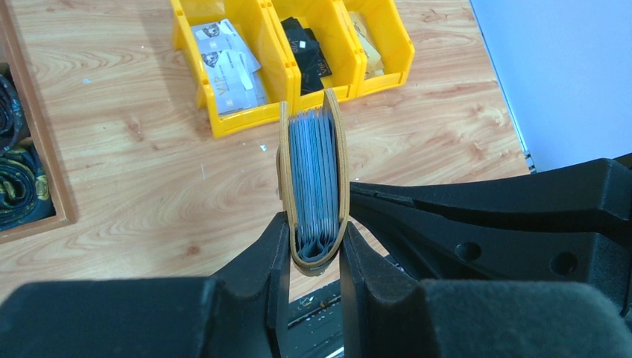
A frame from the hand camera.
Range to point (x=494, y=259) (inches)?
4.5
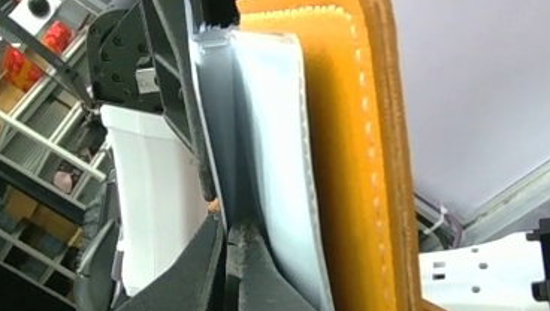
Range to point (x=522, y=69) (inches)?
26.5
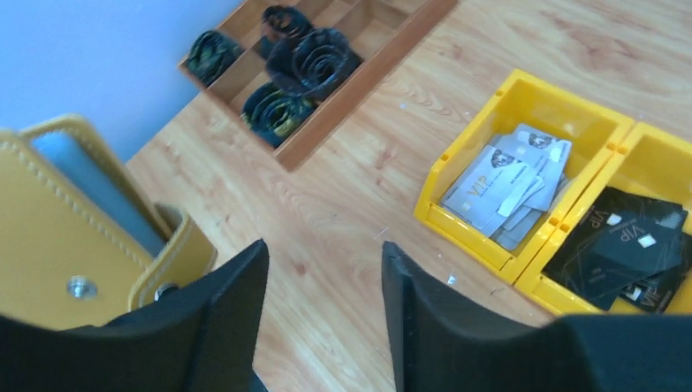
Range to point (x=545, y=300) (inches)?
13.5
